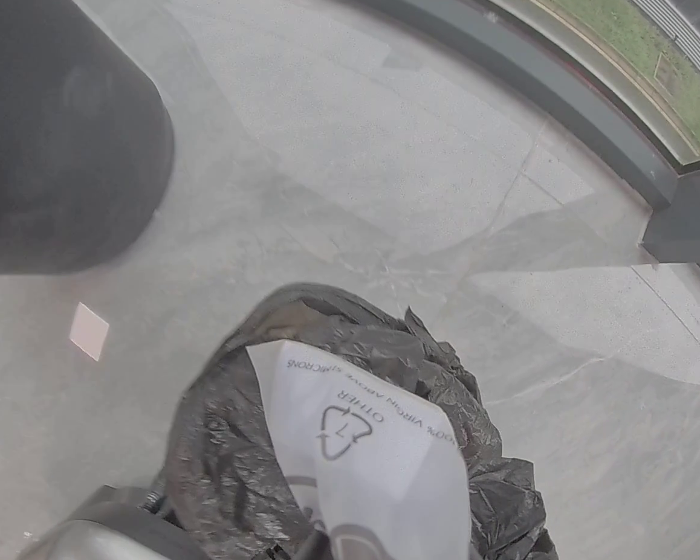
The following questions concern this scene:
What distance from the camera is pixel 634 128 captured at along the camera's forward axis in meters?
0.38

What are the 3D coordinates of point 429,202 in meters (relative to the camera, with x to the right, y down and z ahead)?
(0.109, -0.110, 0.425)

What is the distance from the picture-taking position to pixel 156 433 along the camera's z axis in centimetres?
41.0

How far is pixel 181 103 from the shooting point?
42.0 centimetres

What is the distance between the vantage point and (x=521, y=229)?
42.7cm

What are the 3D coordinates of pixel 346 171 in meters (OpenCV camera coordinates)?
(-0.007, -0.148, 0.423)

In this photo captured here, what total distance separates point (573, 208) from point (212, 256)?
55.3 centimetres

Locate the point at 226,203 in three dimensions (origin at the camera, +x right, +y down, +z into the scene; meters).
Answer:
(-0.170, -0.107, 0.418)

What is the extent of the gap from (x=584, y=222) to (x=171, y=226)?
632mm

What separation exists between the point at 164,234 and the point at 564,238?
601mm

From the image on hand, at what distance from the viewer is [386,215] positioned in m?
0.42

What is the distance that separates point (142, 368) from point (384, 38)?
0.62 m

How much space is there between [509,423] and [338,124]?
52.3 centimetres

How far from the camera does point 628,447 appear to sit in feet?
1.40

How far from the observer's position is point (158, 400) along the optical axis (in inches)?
16.15

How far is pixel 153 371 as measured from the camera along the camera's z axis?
1.348 ft

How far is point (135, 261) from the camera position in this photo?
1.352 feet

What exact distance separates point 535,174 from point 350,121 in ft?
0.95
